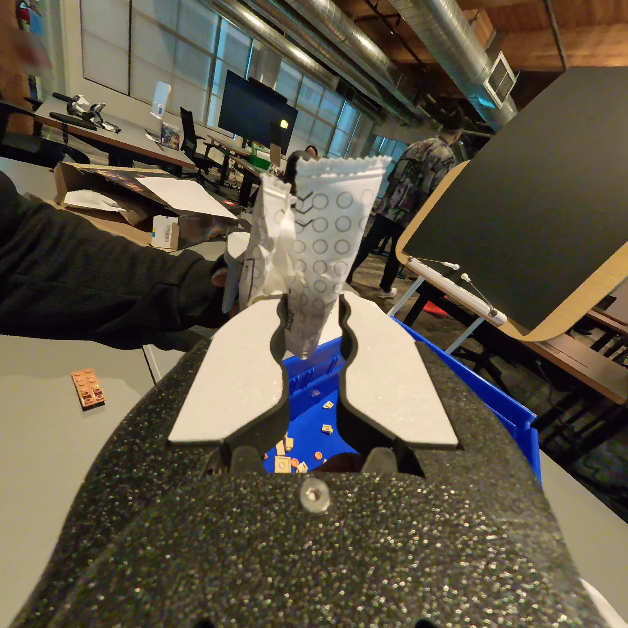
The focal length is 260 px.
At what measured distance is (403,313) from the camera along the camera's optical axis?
299.3 centimetres

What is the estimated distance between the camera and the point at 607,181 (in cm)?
37.5

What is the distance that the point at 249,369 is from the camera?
8.2 cm

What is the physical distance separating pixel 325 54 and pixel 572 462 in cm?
658.3

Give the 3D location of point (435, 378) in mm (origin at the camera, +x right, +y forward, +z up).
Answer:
(37, 80, -20)

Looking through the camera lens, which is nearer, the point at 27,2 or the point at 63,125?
the point at 63,125

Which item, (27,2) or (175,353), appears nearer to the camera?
(175,353)

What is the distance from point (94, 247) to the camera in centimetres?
28.1

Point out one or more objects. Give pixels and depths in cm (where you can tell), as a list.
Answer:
- copper-brown lego plate (87, 387): 24.8 cm
- stand (526, 203): 43.4 cm
- blue bin (476, 384)
- person (418, 190): 220.4 cm
- open cardboard box (136, 203): 57.8 cm

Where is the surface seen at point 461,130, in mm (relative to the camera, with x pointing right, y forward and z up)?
(1468, 2625, 1823)

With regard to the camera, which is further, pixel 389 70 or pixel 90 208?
pixel 389 70

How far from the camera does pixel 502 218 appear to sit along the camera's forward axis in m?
0.452

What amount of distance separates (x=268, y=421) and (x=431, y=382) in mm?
48

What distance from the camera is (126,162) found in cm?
164.5

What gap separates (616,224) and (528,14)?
5021mm

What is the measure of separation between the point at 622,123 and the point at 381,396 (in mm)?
625

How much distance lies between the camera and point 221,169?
4.898m

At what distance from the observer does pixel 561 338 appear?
1.570 meters
